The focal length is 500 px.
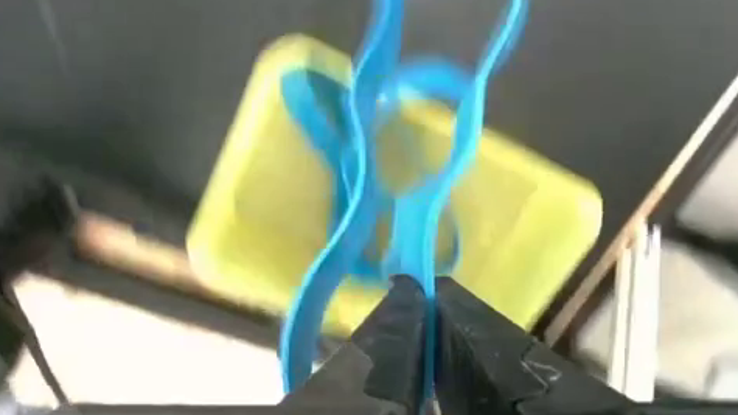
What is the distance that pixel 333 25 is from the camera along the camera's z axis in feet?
0.906

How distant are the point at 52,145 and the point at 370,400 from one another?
306 millimetres

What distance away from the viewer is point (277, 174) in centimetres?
27.3

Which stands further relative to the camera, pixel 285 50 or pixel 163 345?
pixel 163 345

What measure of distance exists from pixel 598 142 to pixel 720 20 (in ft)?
0.309

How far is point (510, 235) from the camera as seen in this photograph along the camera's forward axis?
29.1 cm

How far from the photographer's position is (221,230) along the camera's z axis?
26.5 cm

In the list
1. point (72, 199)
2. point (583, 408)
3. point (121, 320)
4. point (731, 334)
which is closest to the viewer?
point (583, 408)

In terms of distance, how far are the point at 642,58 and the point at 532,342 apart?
0.282m

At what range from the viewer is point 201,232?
0.829 feet

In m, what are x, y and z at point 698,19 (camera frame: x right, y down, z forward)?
(0.191, -0.109, 0.285)

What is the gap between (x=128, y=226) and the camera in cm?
30.2

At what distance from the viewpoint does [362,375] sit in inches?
2.54

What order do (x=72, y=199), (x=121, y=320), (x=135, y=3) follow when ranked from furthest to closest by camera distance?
(x=121, y=320) > (x=72, y=199) > (x=135, y=3)

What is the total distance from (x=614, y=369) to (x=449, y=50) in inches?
8.40

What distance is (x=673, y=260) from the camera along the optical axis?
350mm

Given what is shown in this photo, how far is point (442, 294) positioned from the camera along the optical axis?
3.68 inches

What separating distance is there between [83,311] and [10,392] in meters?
0.133

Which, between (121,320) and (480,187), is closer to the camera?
(480,187)

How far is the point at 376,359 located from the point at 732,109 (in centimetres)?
34.0

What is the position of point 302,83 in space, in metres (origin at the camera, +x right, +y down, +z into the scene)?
(-0.031, -0.059, 0.238)

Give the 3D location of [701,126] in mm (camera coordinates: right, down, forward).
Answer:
(211, -51, 313)
